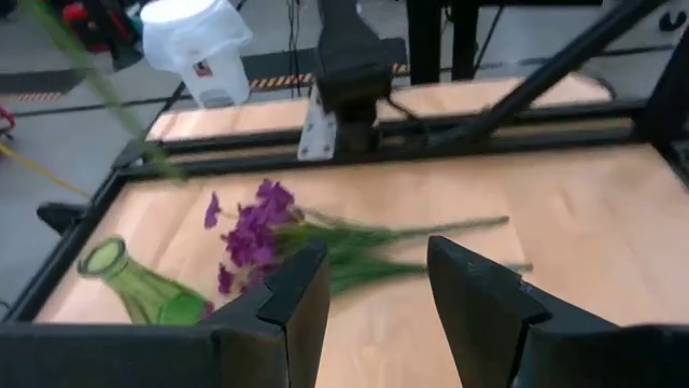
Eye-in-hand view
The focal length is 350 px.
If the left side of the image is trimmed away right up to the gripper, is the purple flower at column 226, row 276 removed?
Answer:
yes
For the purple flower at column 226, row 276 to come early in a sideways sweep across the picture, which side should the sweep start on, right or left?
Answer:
left
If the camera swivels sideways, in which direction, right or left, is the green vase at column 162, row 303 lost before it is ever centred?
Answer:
right
